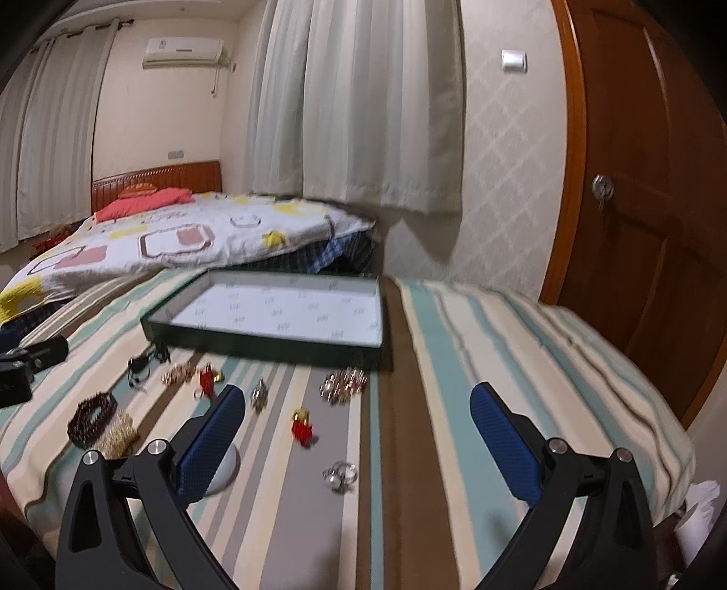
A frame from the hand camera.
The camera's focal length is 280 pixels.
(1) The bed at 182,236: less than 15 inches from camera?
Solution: Nope.
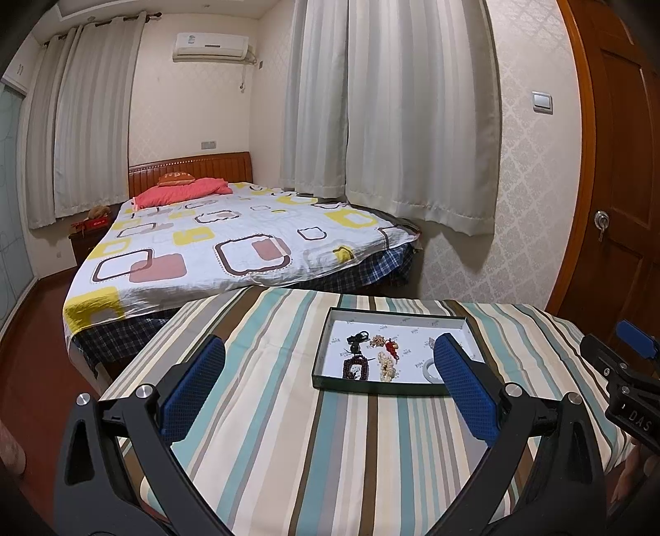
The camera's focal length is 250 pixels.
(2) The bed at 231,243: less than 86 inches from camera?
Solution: Yep.
